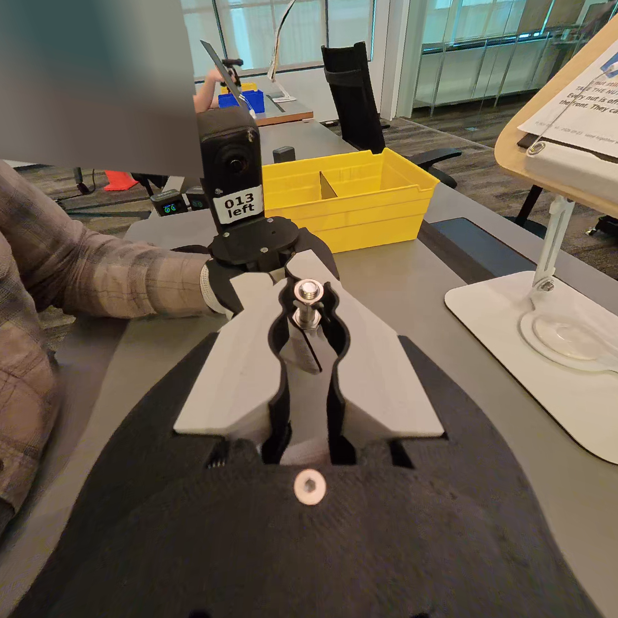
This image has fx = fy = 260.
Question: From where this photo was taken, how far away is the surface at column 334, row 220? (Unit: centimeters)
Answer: Around 41 centimeters.

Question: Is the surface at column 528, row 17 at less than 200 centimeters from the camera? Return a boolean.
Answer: False

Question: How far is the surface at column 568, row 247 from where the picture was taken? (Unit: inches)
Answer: Around 62 inches.

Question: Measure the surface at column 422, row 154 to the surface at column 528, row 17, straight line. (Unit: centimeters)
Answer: Around 536 centimeters.

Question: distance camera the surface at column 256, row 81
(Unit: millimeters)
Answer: Around 3997 millimeters.

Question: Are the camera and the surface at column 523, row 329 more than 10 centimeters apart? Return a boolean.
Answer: True

